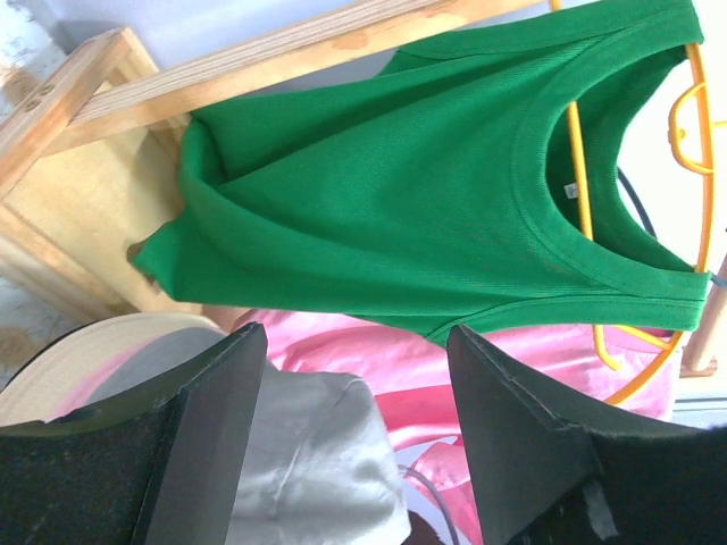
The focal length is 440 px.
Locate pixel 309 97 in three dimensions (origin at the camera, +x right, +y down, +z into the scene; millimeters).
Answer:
(-48, -155, 373)

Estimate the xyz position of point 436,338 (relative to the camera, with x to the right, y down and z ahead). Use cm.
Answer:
(6.2, 5.3, 38.9)

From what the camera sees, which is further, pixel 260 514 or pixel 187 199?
pixel 187 199

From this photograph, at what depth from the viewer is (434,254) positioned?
1.187ft

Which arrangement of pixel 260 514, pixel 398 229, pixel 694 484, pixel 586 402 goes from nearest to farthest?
pixel 694 484, pixel 586 402, pixel 260 514, pixel 398 229

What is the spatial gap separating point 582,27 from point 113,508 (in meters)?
0.364

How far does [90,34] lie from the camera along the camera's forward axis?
0.407 meters

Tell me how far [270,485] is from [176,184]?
0.393 meters

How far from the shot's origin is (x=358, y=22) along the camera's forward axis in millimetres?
258

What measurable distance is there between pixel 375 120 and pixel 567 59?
0.476 ft

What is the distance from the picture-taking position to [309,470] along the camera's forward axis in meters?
0.212

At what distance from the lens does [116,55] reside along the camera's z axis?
381 mm

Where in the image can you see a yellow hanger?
(695, 136)

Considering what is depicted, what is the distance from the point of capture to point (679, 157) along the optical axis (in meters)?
0.306

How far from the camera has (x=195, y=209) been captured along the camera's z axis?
1.466ft

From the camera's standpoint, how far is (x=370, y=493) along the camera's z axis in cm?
22.1

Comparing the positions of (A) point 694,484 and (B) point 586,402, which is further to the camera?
(B) point 586,402

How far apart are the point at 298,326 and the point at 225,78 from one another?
0.906ft
